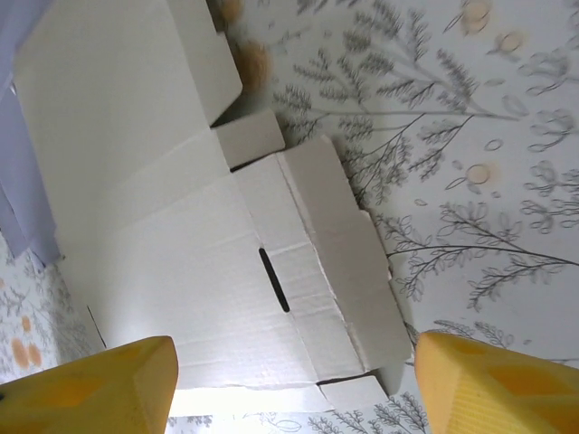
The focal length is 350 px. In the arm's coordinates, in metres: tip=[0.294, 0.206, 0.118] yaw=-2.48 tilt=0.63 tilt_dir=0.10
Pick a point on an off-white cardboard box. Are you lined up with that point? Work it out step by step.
Off-white cardboard box: at (169, 237)
Going straight down, the gripper lands at: (399, 263)
Error right in the picture ≈ -0.141 m
Error up in the picture ≈ 0.008 m
Picture right, in the arm's axes = (cos(yaw), sin(yaw)) = (cos(-2.48), sin(-2.48)) = (-0.789, -0.614)
Picture up, in the arm's axes = (-sin(yaw), cos(yaw)) = (0.614, -0.789)
Move = error right * picture right + error up * picture up = -0.141 * (-0.789, -0.614) + 0.008 * (0.614, -0.789) = (0.116, 0.080) m
New position = tip + move = (0.294, 0.206) + (0.116, 0.080) = (0.410, 0.286) m
Length of the move = sqrt(0.116^2 + 0.080^2) = 0.141 m
Lined up (within 0.02 m)? 0.141 >= 0.02, so no
